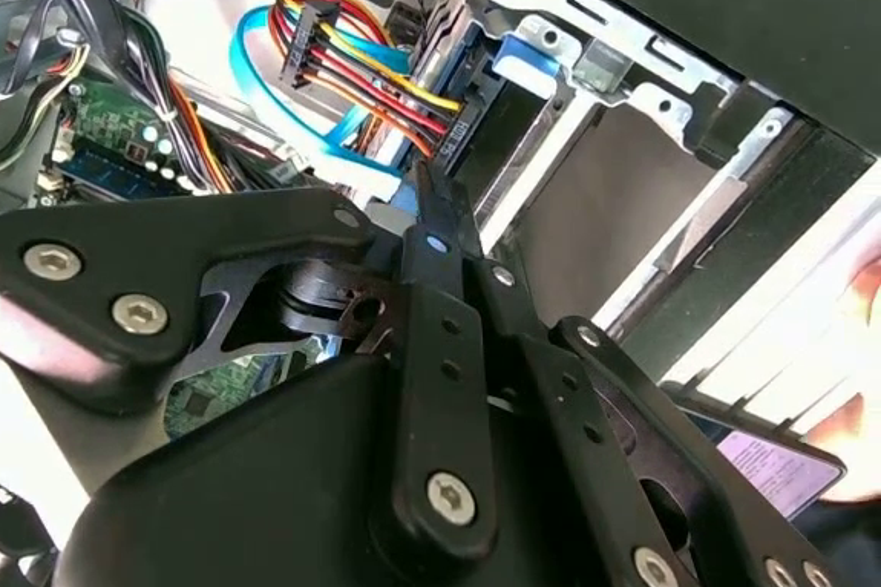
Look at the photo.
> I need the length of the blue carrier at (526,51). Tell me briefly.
Measured end to end, the blue carrier at (526,51) is approximately 1.7 centimeters.
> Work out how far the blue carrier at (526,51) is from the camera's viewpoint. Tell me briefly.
Relative to the camera, the blue carrier at (526,51) sits at a depth of 15.4 centimeters.
